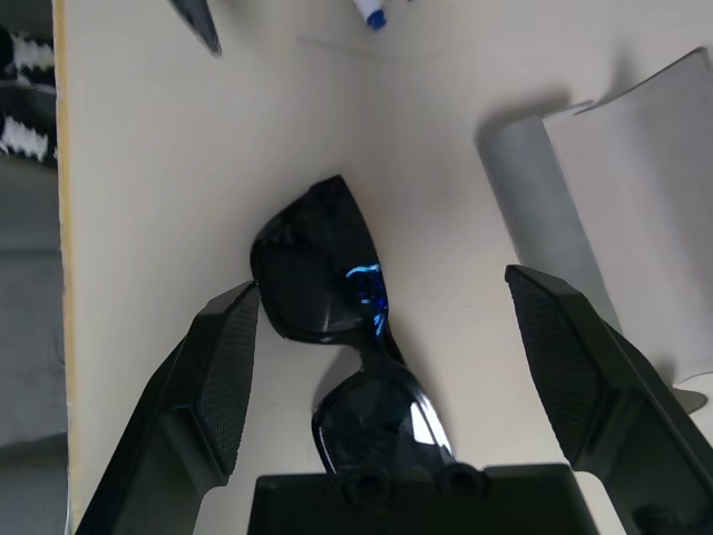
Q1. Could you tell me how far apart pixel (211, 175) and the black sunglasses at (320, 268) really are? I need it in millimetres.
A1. approximately 63 millimetres

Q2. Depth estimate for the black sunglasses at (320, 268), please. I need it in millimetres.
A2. approximately 191 millimetres

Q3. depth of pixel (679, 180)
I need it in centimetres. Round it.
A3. approximately 23 centimetres

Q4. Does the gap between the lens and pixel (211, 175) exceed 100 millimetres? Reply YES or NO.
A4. YES

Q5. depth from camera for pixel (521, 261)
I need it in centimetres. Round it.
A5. approximately 21 centimetres

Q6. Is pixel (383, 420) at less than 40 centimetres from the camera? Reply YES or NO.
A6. YES

